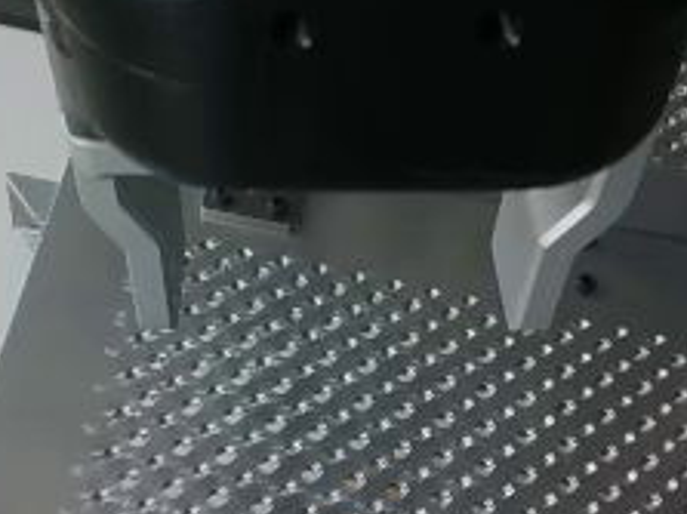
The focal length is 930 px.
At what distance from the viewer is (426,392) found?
46.1 centimetres

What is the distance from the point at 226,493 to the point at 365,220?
17.0 cm

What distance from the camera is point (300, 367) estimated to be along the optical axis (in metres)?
0.454

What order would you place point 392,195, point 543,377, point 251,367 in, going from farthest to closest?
point 392,195
point 543,377
point 251,367

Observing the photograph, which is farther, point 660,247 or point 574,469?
point 660,247

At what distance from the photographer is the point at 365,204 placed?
515 millimetres

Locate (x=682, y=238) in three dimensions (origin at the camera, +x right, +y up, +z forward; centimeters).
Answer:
(19.1, 1.0, 54.6)

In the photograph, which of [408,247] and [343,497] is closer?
[343,497]

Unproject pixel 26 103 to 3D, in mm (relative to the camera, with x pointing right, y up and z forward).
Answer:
(-179, 87, 519)

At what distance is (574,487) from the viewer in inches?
17.67

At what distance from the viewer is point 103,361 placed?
1.425ft

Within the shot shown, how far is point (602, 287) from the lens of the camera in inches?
20.33

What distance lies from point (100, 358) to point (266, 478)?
97 millimetres

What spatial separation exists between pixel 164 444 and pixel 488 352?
170 mm

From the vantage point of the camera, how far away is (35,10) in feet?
1.923

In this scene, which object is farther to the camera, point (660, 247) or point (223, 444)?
point (660, 247)

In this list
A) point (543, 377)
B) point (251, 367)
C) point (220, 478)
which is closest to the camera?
point (220, 478)

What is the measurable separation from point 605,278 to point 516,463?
126 mm

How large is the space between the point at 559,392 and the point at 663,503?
0.224ft

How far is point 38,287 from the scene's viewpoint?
1.472 feet

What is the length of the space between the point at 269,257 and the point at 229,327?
0.048m

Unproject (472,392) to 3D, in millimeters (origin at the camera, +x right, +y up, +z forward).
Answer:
(63, -67, 465)

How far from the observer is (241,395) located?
0.440 meters
